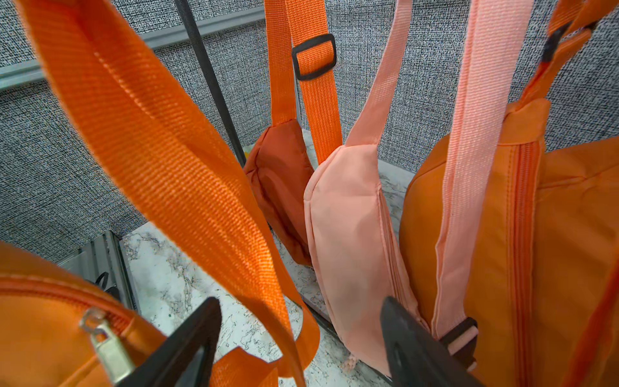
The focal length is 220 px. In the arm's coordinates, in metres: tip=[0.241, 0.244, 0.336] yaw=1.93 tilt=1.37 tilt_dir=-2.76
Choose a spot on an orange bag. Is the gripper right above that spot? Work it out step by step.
Orange bag: pixel (545, 255)
Going straight down, the gripper lands: below the image
Offset right in the image ~ 0.207 m
Offset up in the image ~ 0.077 m
Image right, in the arm's axes = (cos(yaw), sin(yaw)) = (cos(1.93), sin(1.93)) = (-0.352, 0.936)
Image up, in the arm's axes = (-sin(yaw), cos(yaw)) = (-0.936, -0.352)
Move = offset right * image right + offset up * image up = 0.207 * (-0.352, 0.936) + 0.077 * (-0.936, -0.352) = (-0.145, 0.167) m
Goal = tip + move = (0.241, 0.244) + (-0.145, 0.167) = (0.096, 0.411) m
Distance to move = sqrt((-0.145)**2 + 0.167**2) = 0.221 m
Lined up (within 0.02 m)? 0.221 >= 0.02, so no
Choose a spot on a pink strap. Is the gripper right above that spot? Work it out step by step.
Pink strap: pixel (497, 18)
Going straight down, the gripper lands: below the image
Offset right in the image ~ 0.110 m
Offset up in the image ~ 0.091 m
Image right, in the arm's axes = (cos(yaw), sin(yaw)) = (cos(1.93), sin(1.93)) = (-0.352, 0.936)
Image up, in the arm's axes = (-sin(yaw), cos(yaw)) = (-0.936, -0.352)
Move = offset right * image right + offset up * image up = 0.110 * (-0.352, 0.936) + 0.091 * (-0.936, -0.352) = (-0.124, 0.071) m
Goal = tip + move = (0.241, 0.244) + (-0.124, 0.071) = (0.117, 0.315) m
Distance to move = sqrt((-0.124)**2 + 0.071**2) = 0.143 m
Lined up (within 0.02 m)? 0.143 >= 0.02, so no
